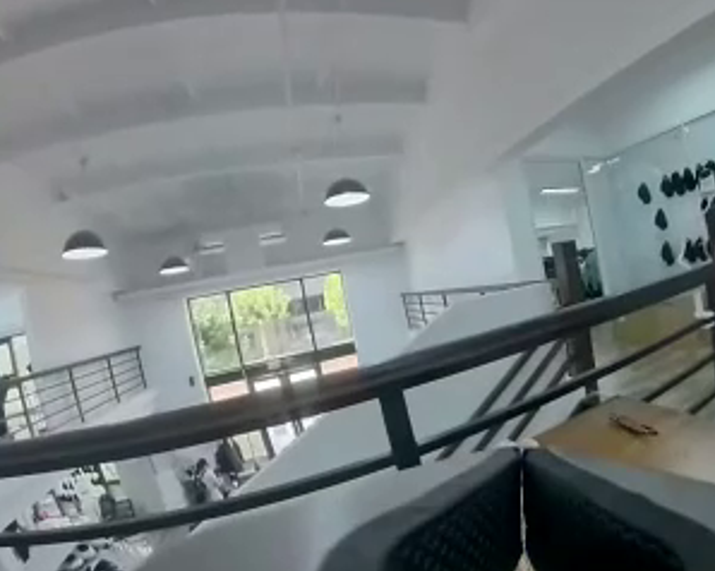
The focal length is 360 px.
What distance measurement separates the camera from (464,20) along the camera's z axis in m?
2.966

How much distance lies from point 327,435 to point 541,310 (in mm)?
1728

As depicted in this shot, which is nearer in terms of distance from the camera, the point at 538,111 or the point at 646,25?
the point at 646,25

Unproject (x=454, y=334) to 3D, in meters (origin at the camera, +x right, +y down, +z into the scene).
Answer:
(0.640, 0.342, 2.417)

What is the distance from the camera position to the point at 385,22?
10.420 feet

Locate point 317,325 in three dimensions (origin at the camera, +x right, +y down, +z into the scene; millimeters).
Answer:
(-702, 689, 6708)

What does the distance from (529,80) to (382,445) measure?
2.819 m

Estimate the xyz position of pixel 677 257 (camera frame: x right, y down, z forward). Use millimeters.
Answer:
(3368, -294, 2843)

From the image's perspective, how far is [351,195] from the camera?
13.604 feet

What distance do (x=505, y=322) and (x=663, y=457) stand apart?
200.2cm

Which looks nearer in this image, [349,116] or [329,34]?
[329,34]

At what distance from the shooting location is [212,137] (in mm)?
4862

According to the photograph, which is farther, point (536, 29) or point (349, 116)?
point (349, 116)

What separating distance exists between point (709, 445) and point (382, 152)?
18.726 feet

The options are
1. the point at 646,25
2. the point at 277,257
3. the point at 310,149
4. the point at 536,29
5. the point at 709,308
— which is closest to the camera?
the point at 709,308

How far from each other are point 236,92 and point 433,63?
2302mm

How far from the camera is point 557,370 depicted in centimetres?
242.8

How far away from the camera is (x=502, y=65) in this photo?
259.4cm

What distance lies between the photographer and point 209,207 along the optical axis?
20.406 ft

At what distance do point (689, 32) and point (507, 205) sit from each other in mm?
2497

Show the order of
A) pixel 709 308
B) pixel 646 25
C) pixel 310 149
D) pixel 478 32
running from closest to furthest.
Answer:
pixel 709 308, pixel 646 25, pixel 478 32, pixel 310 149

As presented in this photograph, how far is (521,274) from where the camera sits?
11.341 feet

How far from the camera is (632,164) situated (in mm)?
3242
